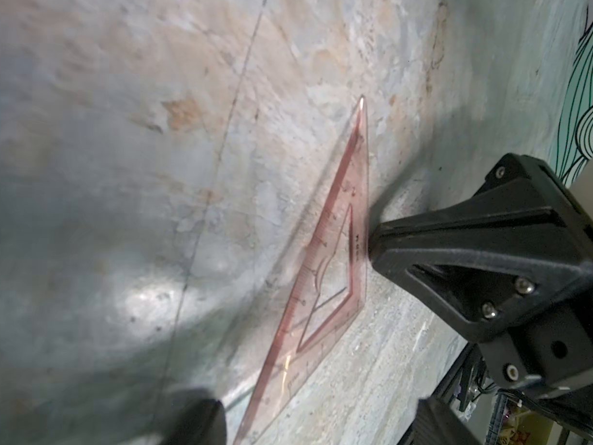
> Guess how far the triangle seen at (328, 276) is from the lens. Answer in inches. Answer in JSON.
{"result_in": 5.0}
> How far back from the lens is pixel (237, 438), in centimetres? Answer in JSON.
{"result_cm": 10.9}
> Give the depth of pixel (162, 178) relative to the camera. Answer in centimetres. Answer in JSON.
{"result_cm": 7.4}
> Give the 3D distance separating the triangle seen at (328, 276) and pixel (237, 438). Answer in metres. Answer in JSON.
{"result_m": 0.060}
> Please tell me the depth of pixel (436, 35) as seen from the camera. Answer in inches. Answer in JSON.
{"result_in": 5.9}
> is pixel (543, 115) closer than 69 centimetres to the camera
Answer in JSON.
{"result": true}
